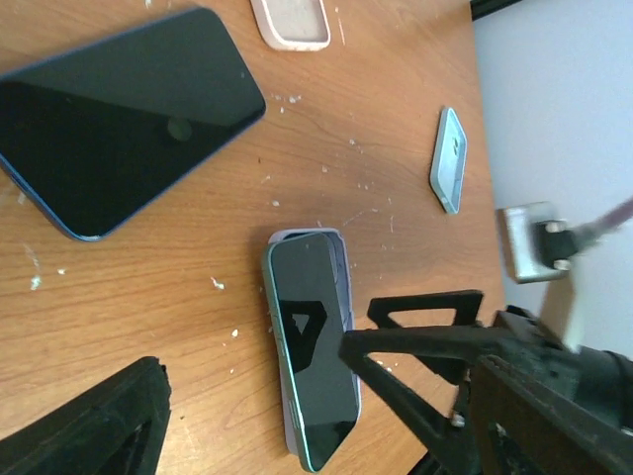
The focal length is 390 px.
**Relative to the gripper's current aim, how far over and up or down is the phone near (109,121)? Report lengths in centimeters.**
Left 10 cm; up 5 cm

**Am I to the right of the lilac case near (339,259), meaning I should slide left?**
No

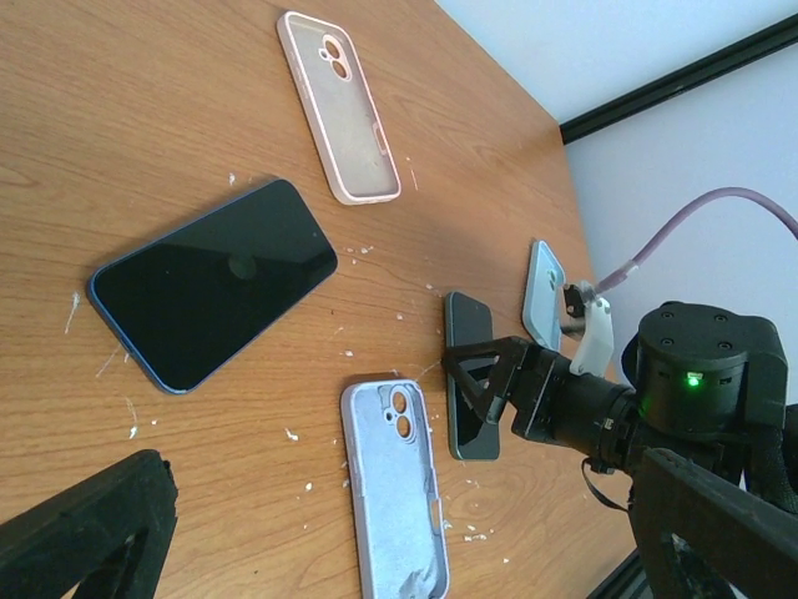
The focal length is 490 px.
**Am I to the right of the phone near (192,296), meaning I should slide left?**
Yes

